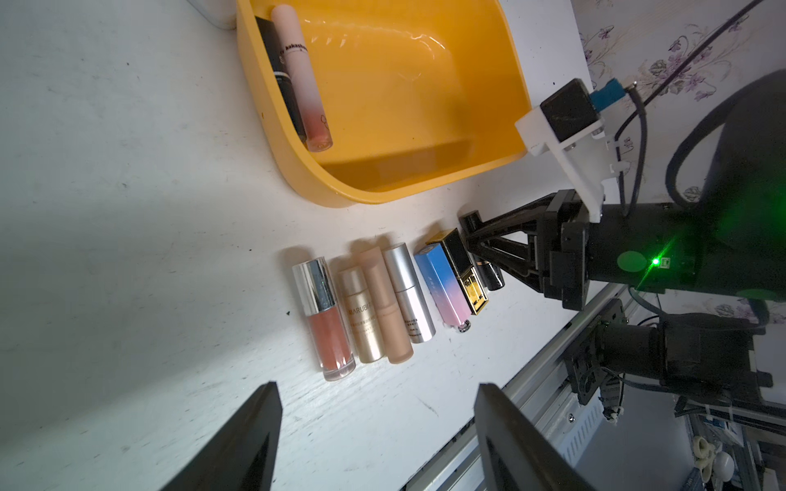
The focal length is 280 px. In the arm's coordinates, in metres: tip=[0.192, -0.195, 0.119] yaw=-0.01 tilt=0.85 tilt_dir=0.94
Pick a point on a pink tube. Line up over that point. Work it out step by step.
Pink tube: at (285, 17)
Where the gripper would land: (298, 349)
Gap right in the image ≈ -0.028 m
Gap up in the image ≈ 0.209 m
Image right, in the arm's axes = (cos(yaw), sin(yaw)) = (cos(-0.01), sin(-0.01)) = (1.000, -0.010)
Image up, in the arm's axes = (-sin(yaw), cos(yaw)) = (0.010, 1.000)
Move = gap right × image right + gap up × image up = -0.028 × (1.000, -0.010) + 0.209 × (0.010, 1.000) = (-0.026, 0.209) m
Goal = tip + move = (0.192, -0.195) + (-0.026, 0.209) = (0.166, 0.014) m
Length of the move = √((-0.026)² + 0.209²) = 0.211 m
Lined up already (within 0.02 m)? 0.211 ≥ 0.02, so no
